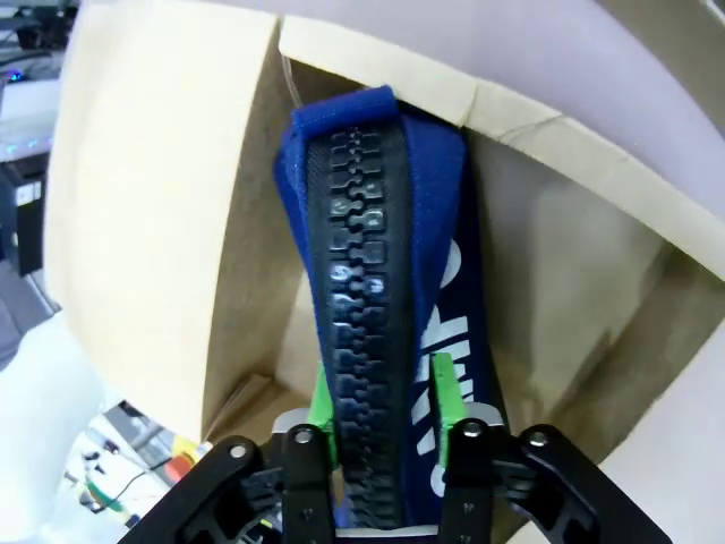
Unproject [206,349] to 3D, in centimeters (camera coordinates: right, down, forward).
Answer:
(-7.9, 3.5, 19.7)

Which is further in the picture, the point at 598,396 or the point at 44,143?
the point at 44,143

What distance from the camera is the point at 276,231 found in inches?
7.81

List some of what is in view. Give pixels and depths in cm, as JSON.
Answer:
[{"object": "pouch", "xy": [374, 285], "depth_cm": 9.9}]

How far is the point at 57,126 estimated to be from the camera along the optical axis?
0.204 meters

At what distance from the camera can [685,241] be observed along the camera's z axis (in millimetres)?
95

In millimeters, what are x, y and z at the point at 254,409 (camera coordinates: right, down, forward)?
(-72, 85, 257)

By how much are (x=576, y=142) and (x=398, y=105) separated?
0.053 meters

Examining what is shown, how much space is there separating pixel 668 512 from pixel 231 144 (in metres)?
0.365

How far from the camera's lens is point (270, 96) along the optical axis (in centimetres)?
14.2

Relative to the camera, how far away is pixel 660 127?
150mm

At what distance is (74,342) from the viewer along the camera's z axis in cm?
32.0

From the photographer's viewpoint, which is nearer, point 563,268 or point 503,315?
point 563,268

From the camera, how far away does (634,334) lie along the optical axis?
0.570 ft

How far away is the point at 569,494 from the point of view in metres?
0.078

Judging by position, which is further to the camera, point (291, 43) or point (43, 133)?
point (43, 133)

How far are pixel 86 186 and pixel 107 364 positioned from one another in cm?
12.8

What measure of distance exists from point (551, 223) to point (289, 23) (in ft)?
0.491
